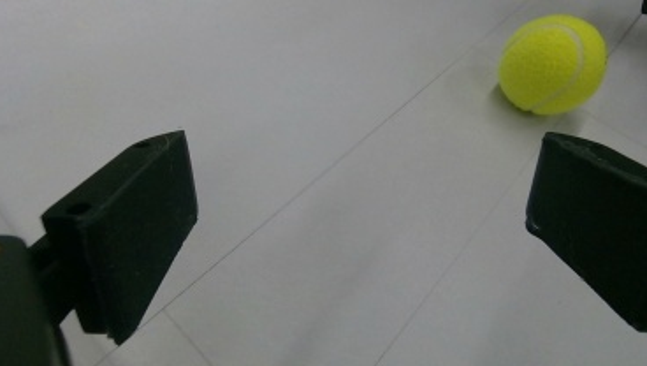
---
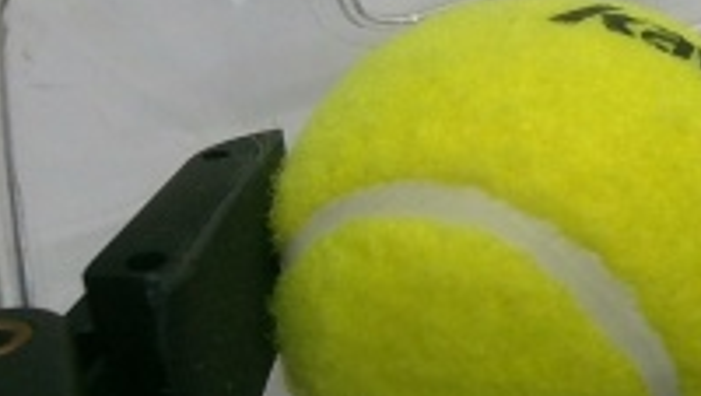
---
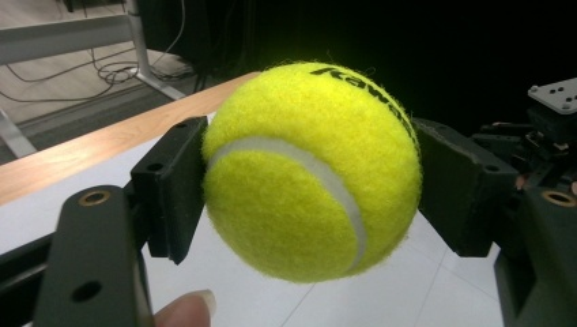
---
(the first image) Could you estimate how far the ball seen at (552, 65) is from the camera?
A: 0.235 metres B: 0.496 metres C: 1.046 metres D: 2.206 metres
A
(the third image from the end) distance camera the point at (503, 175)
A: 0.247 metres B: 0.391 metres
A
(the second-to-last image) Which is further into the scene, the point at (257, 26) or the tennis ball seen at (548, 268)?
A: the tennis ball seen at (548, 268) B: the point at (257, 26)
B
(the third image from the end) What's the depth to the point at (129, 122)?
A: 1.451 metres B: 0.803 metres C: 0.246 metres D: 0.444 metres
C
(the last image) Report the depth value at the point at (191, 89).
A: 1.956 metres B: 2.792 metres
A
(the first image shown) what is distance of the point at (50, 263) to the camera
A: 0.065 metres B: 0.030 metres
A
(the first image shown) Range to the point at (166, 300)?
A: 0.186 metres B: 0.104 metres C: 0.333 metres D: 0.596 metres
A
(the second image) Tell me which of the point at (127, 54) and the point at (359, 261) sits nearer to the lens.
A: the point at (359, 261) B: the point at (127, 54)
A
